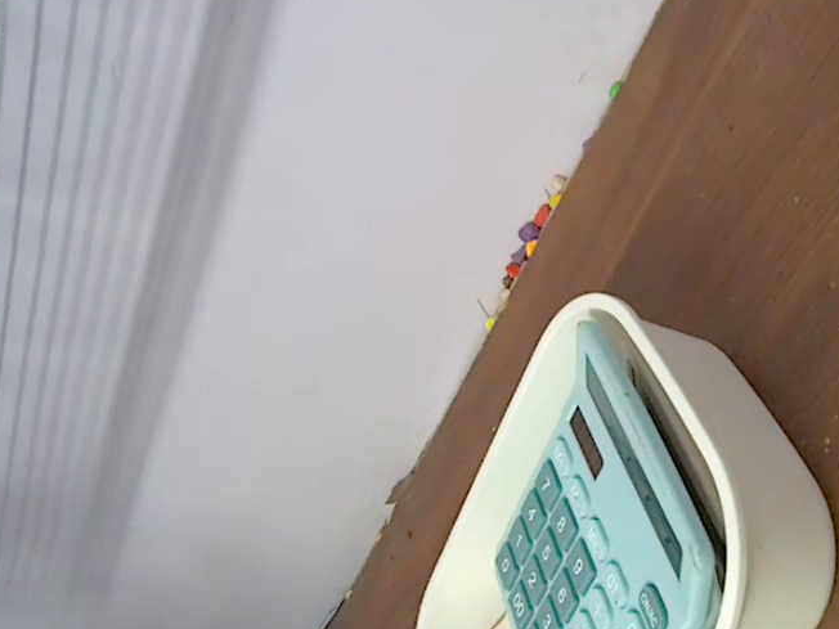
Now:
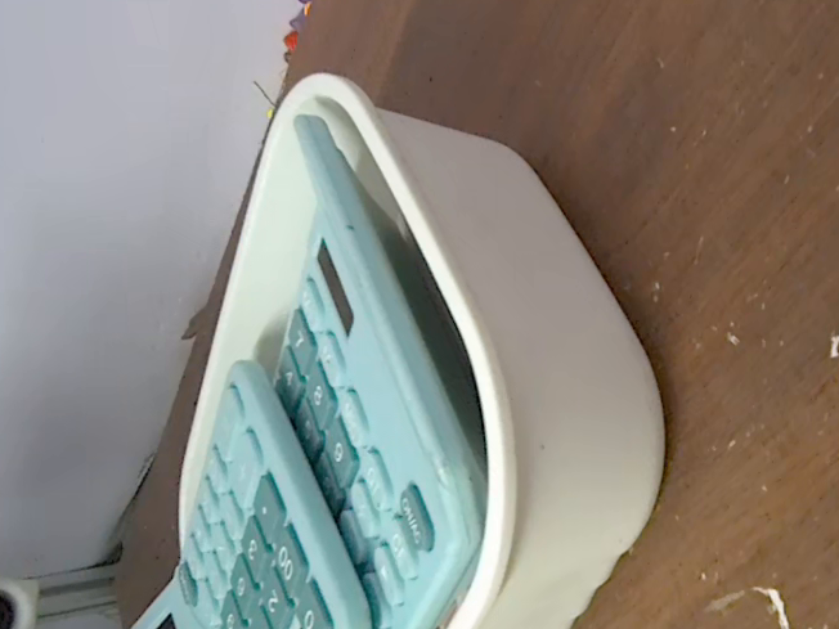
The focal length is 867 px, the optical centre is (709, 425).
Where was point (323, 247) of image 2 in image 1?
[577, 413]
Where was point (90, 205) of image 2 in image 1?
[340, 394]
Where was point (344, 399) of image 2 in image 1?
[586, 525]
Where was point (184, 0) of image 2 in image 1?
[442, 243]
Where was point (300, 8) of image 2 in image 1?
[524, 246]
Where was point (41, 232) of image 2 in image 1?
[300, 414]
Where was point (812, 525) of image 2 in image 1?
out of view
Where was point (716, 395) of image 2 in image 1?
out of view
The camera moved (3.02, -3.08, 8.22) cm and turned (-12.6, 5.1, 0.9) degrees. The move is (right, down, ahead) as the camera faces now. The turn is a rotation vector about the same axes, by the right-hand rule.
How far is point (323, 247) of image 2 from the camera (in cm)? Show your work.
Same point in image 1: (577, 413)
Lens distortion: small, but non-square pixels can throw off triangulation
Depth by eye ≈ 26.6 cm
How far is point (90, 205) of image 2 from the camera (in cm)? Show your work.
Same point in image 1: (340, 394)
Lens distortion: small, but non-square pixels can throw off triangulation
Depth by eye ≈ 46.8 cm
